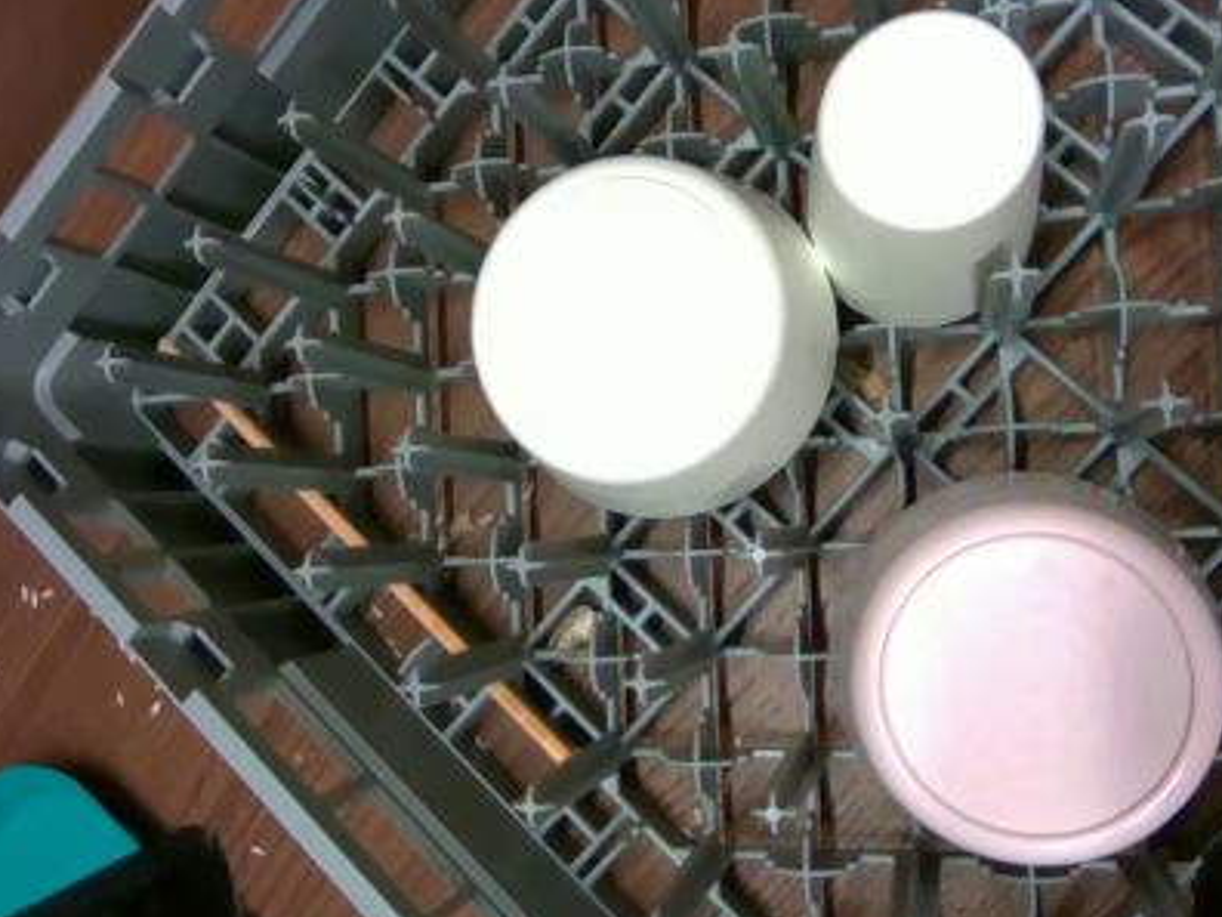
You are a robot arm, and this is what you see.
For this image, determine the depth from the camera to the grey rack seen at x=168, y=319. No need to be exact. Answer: 42 centimeters or so.
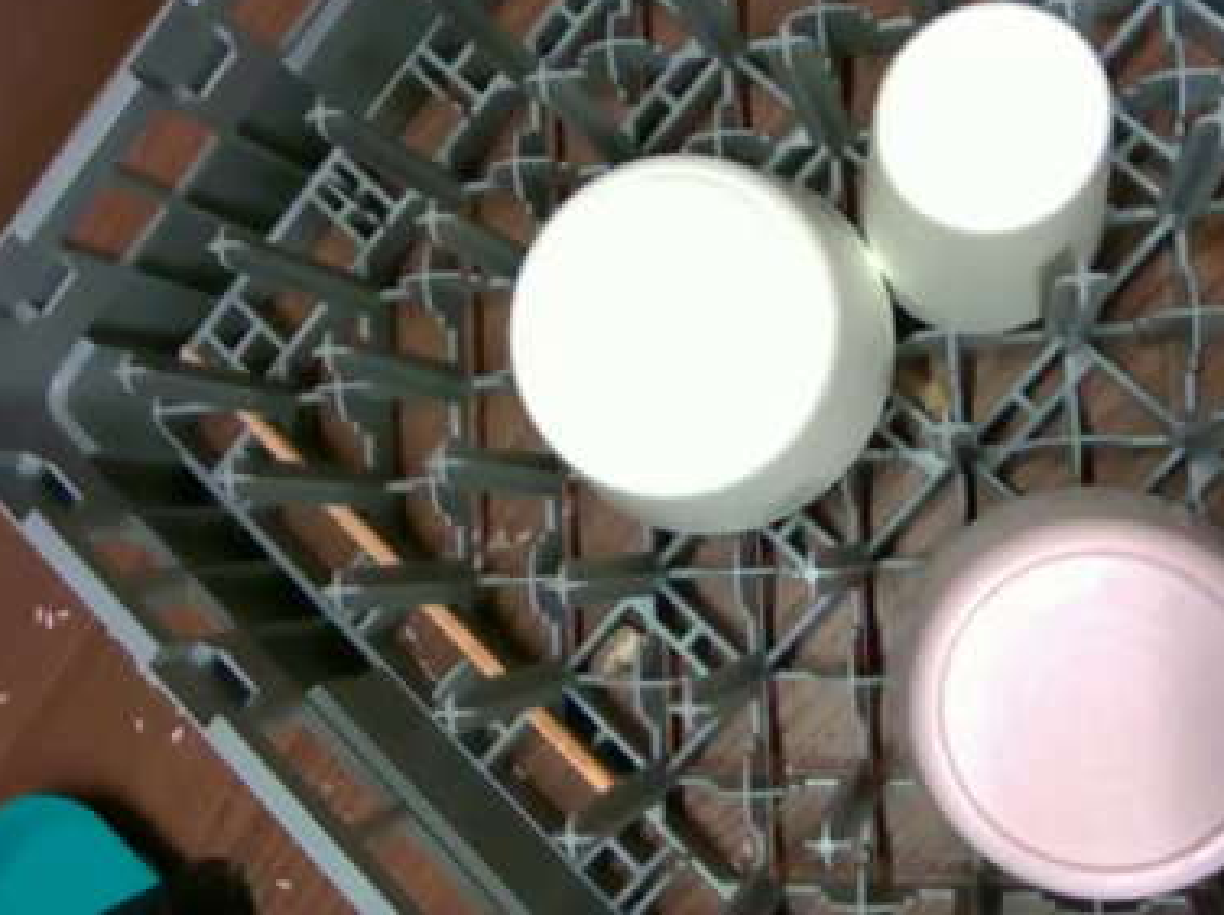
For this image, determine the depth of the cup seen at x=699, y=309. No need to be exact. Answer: 30 centimeters or so.
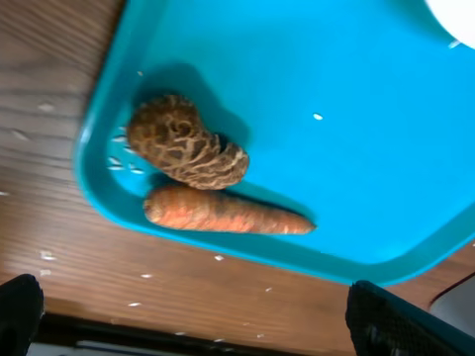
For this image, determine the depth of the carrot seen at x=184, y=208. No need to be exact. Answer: 18 centimeters or so.
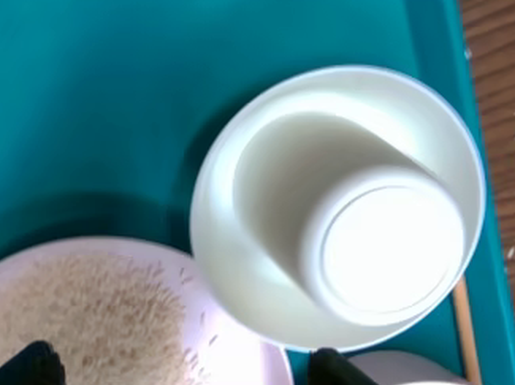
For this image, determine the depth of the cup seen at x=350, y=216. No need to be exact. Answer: 16 centimeters or so.
